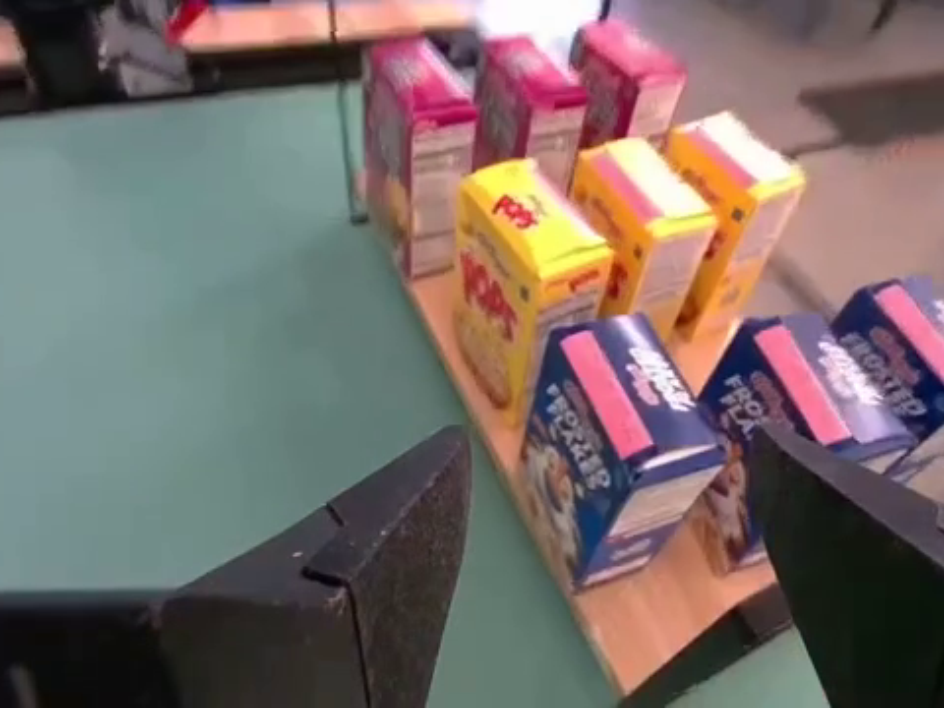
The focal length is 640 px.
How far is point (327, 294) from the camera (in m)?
0.453
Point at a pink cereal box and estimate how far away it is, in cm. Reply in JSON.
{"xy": [419, 107], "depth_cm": 33.1}
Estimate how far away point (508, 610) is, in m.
0.339
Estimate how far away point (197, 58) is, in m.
0.578
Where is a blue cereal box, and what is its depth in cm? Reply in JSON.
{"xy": [939, 374], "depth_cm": 27.2}
